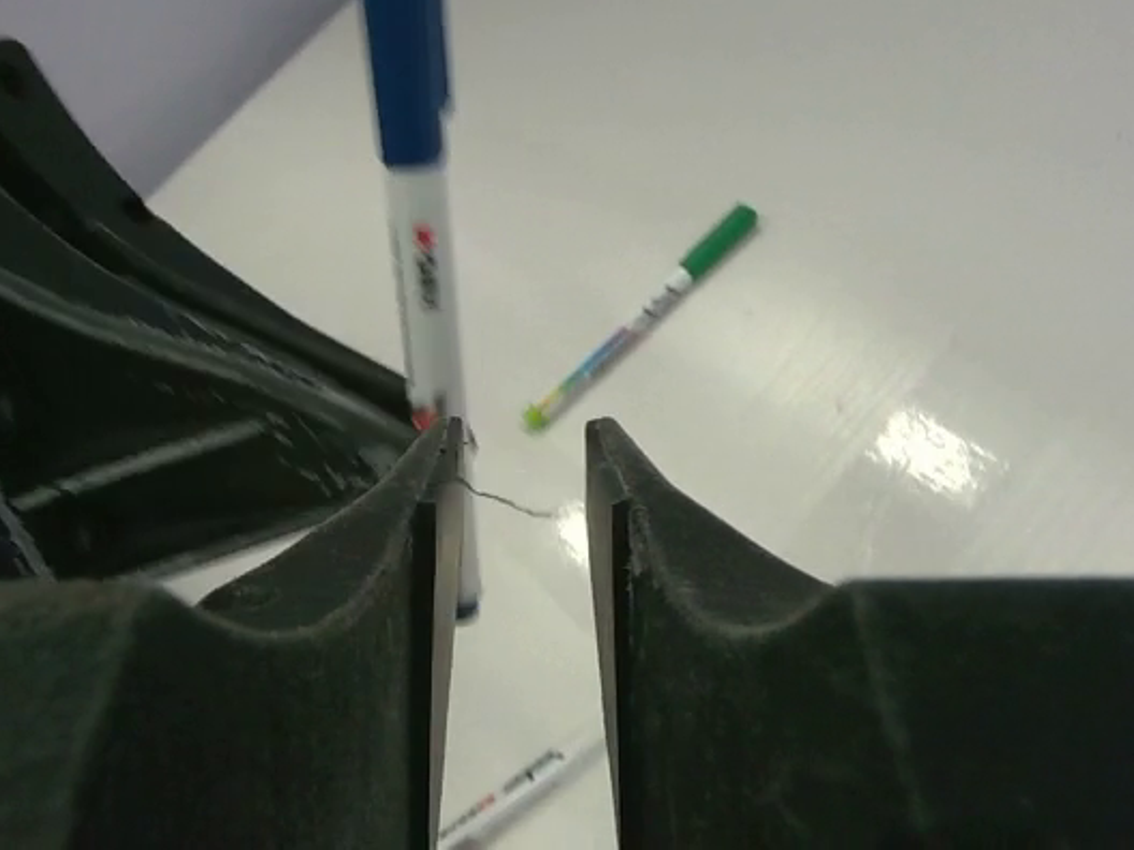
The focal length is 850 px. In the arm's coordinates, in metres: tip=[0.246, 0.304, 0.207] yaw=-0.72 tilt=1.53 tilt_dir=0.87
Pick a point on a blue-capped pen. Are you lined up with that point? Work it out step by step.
Blue-capped pen: at (413, 187)
Where the gripper would land if it went straight down: (759, 687)
Error right in the picture ≈ -0.001 m
Error up in the picture ≈ 0.026 m
Picture right, in the arm's axes = (cos(yaw), sin(yaw)) = (cos(-0.72), sin(-0.72)) = (0.752, -0.659)
Picture up, in the arm's axes = (-sin(yaw), cos(yaw)) = (0.659, 0.752)
Move = error right × picture right + error up × picture up = -0.001 × (0.752, -0.659) + 0.026 × (0.659, 0.752) = (0.016, 0.020) m
Goal = tip + move = (0.246, 0.304) + (0.016, 0.020) = (0.262, 0.324) m
Distance to move = √(0.016² + 0.020²) = 0.026 m
Lined up (within 0.02 m)? 0.026 ≥ 0.02, so no
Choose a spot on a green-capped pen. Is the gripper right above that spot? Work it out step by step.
Green-capped pen: at (653, 308)
Where the gripper would land if it went straight down: (759, 687)
Error right in the picture ≈ -0.019 m
Error up in the picture ≈ 0.164 m
Picture right, in the arm's axes = (cos(yaw), sin(yaw)) = (cos(-0.72), sin(-0.72)) = (0.752, -0.659)
Picture up, in the arm's axes = (-sin(yaw), cos(yaw)) = (0.659, 0.752)
Move = error right × picture right + error up × picture up = -0.019 × (0.752, -0.659) + 0.164 × (0.659, 0.752) = (0.094, 0.136) m
Goal = tip + move = (0.246, 0.304) + (0.094, 0.136) = (0.340, 0.440) m
Distance to move = √(0.094² + 0.136²) = 0.165 m
Lined up (within 0.02 m)? 0.165 ≥ 0.02, so no
